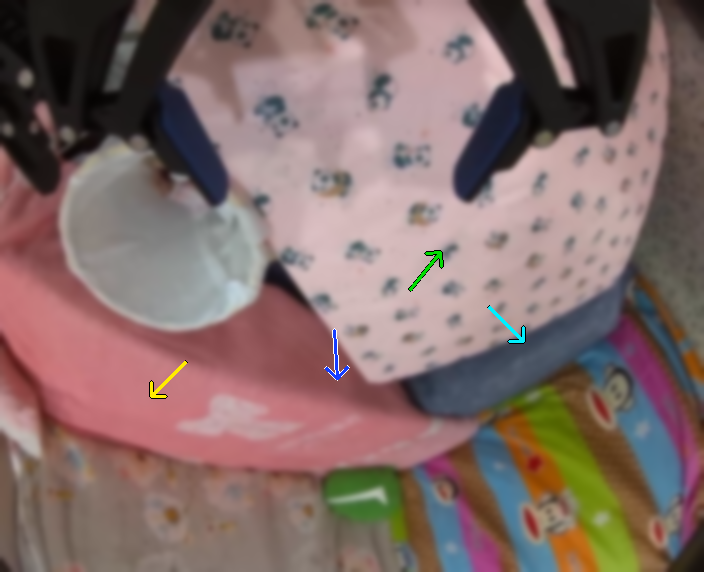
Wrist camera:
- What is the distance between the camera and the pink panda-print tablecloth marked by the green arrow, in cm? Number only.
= 32.8
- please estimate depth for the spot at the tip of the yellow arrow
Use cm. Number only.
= 40.8
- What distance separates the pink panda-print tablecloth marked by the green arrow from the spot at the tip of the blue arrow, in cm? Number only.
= 37.1
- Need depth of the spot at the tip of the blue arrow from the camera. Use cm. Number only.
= 58.4
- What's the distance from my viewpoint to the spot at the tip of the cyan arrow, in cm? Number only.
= 65.2
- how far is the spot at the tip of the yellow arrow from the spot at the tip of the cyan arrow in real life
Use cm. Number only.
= 84.8
